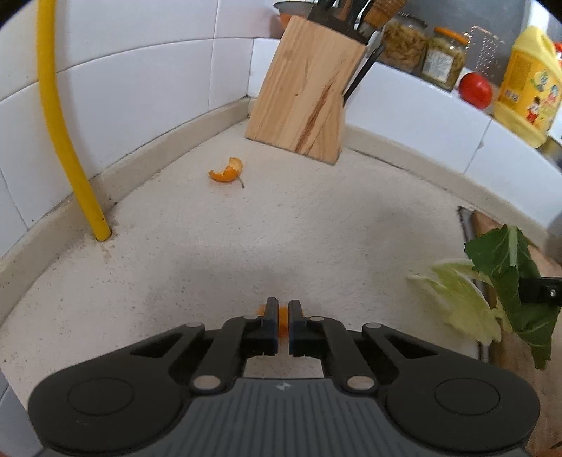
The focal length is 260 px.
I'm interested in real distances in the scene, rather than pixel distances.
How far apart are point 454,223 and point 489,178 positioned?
14.9cm

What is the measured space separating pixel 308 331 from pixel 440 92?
43.8 centimetres

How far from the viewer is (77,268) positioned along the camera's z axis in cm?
18.8

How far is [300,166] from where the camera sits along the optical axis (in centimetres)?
36.3

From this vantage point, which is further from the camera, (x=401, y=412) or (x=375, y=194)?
(x=375, y=194)

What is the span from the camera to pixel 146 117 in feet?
0.85

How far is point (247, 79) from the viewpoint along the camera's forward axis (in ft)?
1.40

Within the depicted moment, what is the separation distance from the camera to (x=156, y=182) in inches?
11.33

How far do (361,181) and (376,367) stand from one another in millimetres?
328

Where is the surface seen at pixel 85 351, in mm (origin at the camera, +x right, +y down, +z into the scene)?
(-151, 82, 145)

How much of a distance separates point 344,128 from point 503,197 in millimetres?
342

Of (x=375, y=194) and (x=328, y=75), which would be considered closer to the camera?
(x=328, y=75)

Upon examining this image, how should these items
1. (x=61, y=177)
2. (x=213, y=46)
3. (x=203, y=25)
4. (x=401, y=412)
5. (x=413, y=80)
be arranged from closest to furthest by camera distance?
1. (x=401, y=412)
2. (x=61, y=177)
3. (x=203, y=25)
4. (x=213, y=46)
5. (x=413, y=80)

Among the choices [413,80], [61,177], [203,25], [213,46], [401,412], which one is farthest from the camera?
[413,80]

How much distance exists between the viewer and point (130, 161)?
0.26m

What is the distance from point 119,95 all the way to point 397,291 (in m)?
0.35

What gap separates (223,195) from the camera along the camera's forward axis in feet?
0.95

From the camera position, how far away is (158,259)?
0.707 ft

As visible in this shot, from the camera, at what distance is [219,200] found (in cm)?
28.2

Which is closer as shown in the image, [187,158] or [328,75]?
[328,75]

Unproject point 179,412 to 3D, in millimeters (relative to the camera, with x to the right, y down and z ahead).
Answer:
(-24, 38, 47)

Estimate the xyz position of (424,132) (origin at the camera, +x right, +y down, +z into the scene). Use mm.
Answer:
(243, -191, 378)

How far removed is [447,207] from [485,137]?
0.503ft
